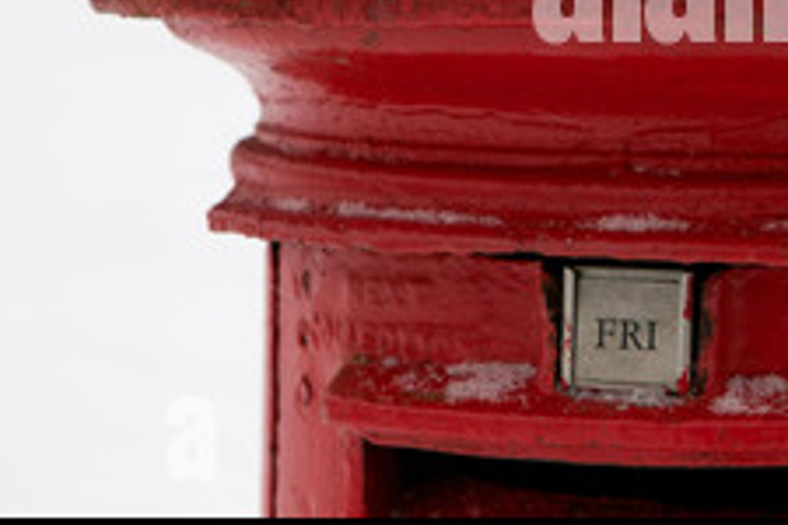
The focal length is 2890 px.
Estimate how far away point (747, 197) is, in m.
1.26
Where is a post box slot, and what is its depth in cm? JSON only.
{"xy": [628, 488], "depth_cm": 145.8}
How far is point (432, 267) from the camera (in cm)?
132.0
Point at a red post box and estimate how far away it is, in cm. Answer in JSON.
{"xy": [737, 162], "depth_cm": 127.3}
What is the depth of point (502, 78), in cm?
126.9
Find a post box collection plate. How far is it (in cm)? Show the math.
Location: (628, 327)
Edge pixels: (565, 299), (688, 358)
Span in the image = sqrt((688 - 565)^2 + (358 - 299)^2) = 136 px
Actual span: about 6.0 cm
Depth = focal length * actual span / span in the image = 2890 * 6.0 / 136 = 127.5 cm
